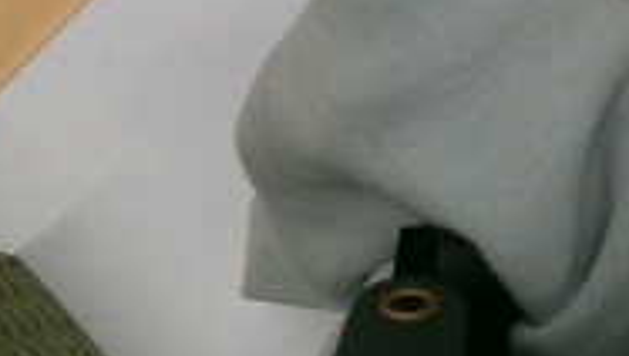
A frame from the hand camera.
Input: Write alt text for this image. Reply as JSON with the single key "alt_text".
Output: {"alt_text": "Close-up of crumpled light grey cloth on a white surface beside a black part with a brass-coloured ring"}
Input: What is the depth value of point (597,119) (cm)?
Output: 7.4 cm
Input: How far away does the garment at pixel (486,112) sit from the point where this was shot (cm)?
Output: 7.6 cm
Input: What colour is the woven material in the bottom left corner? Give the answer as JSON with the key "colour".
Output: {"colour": "olive green"}
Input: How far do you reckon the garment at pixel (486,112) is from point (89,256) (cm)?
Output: 41.0 cm
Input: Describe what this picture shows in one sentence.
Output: A close-up shows a bunched-up piece of pale grey ribbed fabric on a white surface, with a black part that has a brass-coloured ring at the bottom and a bit of green woven material in the lower left corner.
